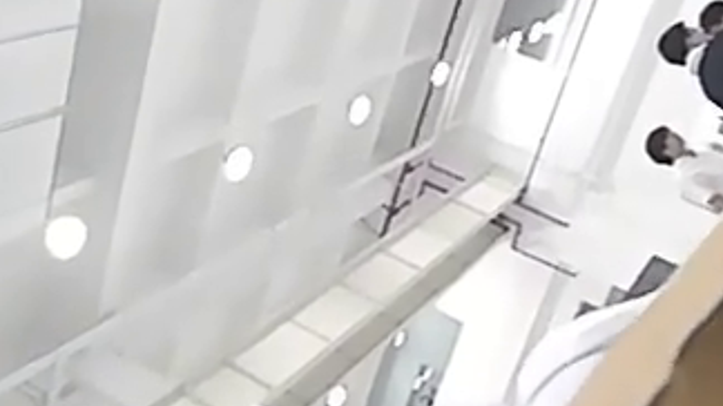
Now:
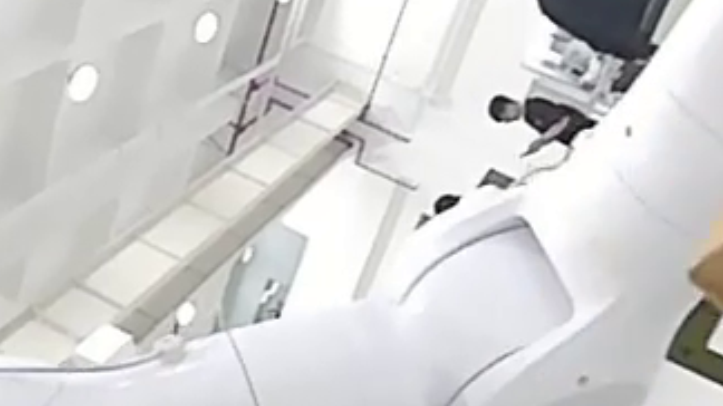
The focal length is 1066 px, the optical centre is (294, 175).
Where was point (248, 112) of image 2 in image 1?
[402, 194]
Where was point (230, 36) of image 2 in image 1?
[385, 119]
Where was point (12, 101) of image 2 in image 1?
[168, 181]
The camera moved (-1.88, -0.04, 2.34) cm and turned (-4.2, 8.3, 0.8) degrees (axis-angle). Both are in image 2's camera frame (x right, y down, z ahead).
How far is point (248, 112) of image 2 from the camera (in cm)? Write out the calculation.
In image 1: (402, 194)
Lens distortion: small
Without the rotation = (402, 194) rotated by (4.2, -8.3, -0.8) degrees = (247, 115)
Disparity in y = 115 - 112 = 3 px, too small to triangulate
Depth ≈ 738.5 cm
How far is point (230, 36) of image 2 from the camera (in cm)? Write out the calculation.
In image 1: (385, 119)
Lens distortion: small
Without the rotation = (385, 119) rotated by (4.2, -8.3, -0.8) degrees = (229, 40)
Disparity in y = 40 - 36 = 4 px, too small to triangulate
Depth ≈ 715.7 cm
